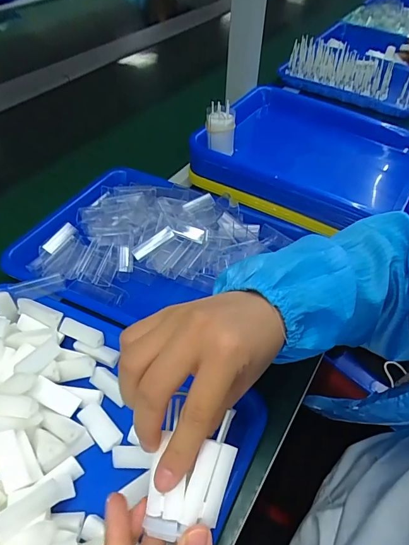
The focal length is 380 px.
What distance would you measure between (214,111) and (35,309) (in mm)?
354

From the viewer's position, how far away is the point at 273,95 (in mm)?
664

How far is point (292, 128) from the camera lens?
65.8 centimetres

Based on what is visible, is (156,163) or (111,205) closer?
(111,205)

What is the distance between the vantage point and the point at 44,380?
35.3 cm

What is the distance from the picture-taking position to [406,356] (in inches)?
15.10

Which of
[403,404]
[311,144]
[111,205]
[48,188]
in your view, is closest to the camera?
[403,404]

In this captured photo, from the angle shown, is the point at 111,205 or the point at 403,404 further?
the point at 111,205

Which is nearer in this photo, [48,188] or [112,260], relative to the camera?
[112,260]

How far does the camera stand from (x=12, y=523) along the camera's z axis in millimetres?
264

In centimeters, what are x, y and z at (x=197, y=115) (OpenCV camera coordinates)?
(-1.4, -36.9, 95.3)

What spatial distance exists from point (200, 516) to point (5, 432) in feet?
0.610

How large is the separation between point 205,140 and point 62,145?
785 mm

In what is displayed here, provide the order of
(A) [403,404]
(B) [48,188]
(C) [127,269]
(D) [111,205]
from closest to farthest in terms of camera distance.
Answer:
(A) [403,404], (C) [127,269], (D) [111,205], (B) [48,188]

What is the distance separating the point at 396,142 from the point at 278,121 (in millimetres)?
195

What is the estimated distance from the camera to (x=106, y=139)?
1.133 metres

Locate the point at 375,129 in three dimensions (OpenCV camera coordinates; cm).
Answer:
(27.7, -22.8, 62.2)

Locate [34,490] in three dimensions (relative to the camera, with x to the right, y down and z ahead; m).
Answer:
(-0.129, 0.166, 0.281)

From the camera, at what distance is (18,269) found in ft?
1.510

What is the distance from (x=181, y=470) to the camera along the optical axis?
0.194 metres

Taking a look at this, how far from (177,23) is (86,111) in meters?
0.402

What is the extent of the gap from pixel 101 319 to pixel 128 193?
196 millimetres

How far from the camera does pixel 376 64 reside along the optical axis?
904 millimetres
